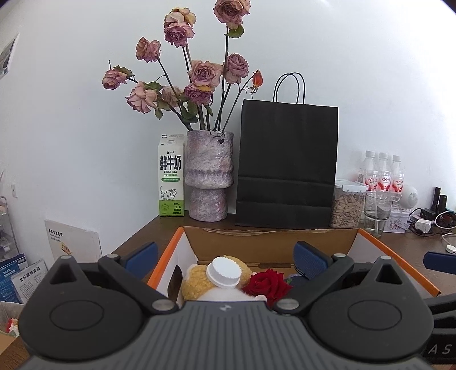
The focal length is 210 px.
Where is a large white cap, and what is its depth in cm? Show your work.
Pixel: (224, 273)
Endpoints: (208, 265), (239, 280)
Size in the image = √((239 - 208)² + (280 - 265)²) = 34 px
True size ≈ 3.9 cm
Distance from the camera = focal length × true size / size in the image = 210 × 3.9 / 34 = 24.1 cm
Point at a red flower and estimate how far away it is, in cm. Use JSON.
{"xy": [268, 283], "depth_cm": 23.3}
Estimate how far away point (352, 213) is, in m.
0.518
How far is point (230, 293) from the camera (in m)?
0.214
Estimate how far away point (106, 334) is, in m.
0.040
